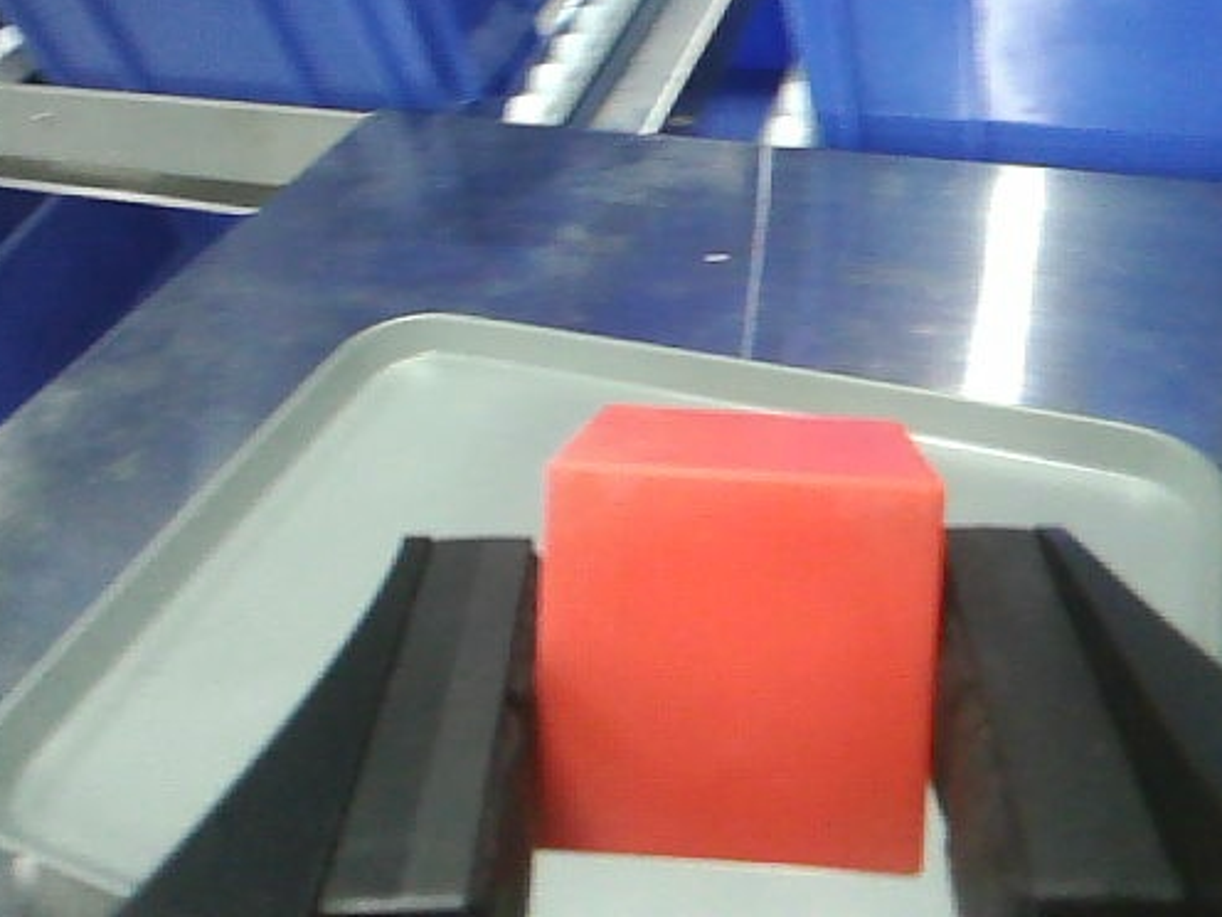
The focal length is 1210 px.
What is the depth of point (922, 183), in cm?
58.4
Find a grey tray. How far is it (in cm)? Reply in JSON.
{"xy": [240, 649], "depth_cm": 40.1}
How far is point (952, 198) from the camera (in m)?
0.570
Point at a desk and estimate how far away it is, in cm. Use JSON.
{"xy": [1178, 329], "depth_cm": 47.4}
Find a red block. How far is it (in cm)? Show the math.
Pixel: (740, 659)
Opposite edges: (721, 859), (753, 412)
Span in pixels = sqrt((753 - 721)**2 + (859 - 412)**2) = 448 px
True span ~ 4.1 cm
Distance = focal length * true span / span in pixels = 1210 * 4.1 / 448 = 11.1 cm
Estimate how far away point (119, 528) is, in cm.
45.0
